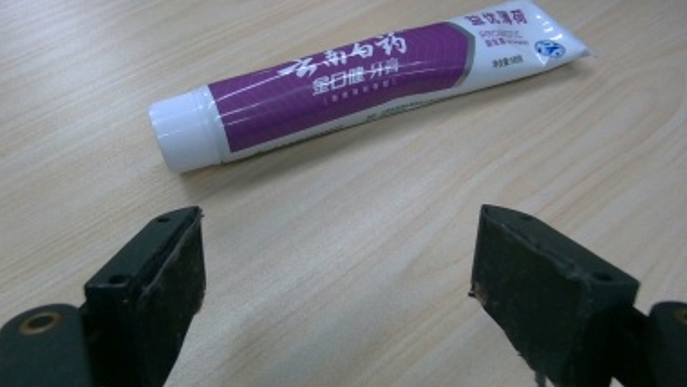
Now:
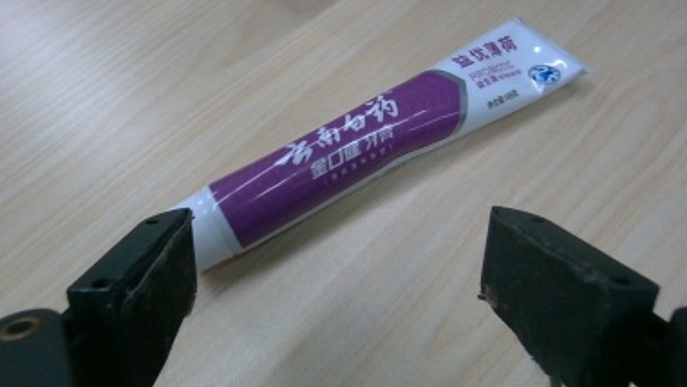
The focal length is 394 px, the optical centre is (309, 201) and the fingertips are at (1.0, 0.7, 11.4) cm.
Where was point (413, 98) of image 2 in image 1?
[423, 41]
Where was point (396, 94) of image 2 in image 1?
[407, 34]
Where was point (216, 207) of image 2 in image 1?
[212, 105]
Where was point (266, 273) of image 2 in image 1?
[250, 188]
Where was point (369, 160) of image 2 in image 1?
[370, 90]
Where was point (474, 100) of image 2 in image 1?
[480, 56]
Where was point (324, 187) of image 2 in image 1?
[323, 107]
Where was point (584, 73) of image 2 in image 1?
[587, 54]
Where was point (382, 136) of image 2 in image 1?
[387, 69]
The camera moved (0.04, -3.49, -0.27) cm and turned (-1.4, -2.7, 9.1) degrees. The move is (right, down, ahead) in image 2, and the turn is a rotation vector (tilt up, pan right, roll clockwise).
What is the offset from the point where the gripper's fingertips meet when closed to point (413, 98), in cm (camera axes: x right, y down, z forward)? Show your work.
In image 1: (423, 41)
Lens distortion: small
With the camera's turn undone = (423, 41) rotated by (1.4, 2.7, -9.1) degrees = (416, 9)
Disparity in y = 9 − 98 = -89 px
Pixels from centre = 9 − 201 = -192 px
Depth = (focal length × move down − pixels from centre × move ahead) ÷ disparity = (394 × (-3.49) − (-192) × (-0.27)) ÷ (-89) = (-1375.06 − 51.84) ÷ (-89) = -1426.9 ÷ (-89) = 16.0 cm
Right of the camera = (x − centre x) × depth ÷ focal length = (413 − 309) × 16.0 ÷ 394 = 4.2 cm
Down from the camera = (y − centre y) × depth ÷ focal length = (98 − 201) × 16.0 ÷ 394 = -4.2 cm
Offset = (right, down, depth) − fingertips = (4.2, -4.2, 16.0) − (1.0, 0.7, 11.4) = (3.2, -4.9, 4.6) cm
Would the fingertips close on that exact spot? no
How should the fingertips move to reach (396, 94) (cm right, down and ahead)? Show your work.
In image 1: (407, 34)
Lens distortion: small
With the camera's turn undone = (407, 34) rotated by (1.4, 2.7, -9.1) degrees = (399, 5)
Disparity in y = 5 − 94 = -89 px
Pixels from centre = 5 − 201 = -196 px
Depth = (focal length × move down − pixels from centre × move ahead) ÷ disparity = (394 × (-3.49) − (-196) × (-0.27)) ÷ (-89) = (-1375.06 − 52.92) ÷ (-89) = -1427.98 ÷ (-89) = 16.0 cm
Right of the camera = (x − centre x) × depth ÷ focal length = (396 − 309) × 16.0 ÷ 394 = 3.5 cm
Down from the camera = (y − centre y) × depth ÷ focal length = (94 − 201) × 16.0 ÷ 394 = -4.3 cm
Offset = (right, down, depth) − fingertips = (3.5, -4.3, 16.0) − (1.0, 0.7, 11.4) = (2.5, -5.0, 4.6) cm
Would the fingertips close on that exact spot? no
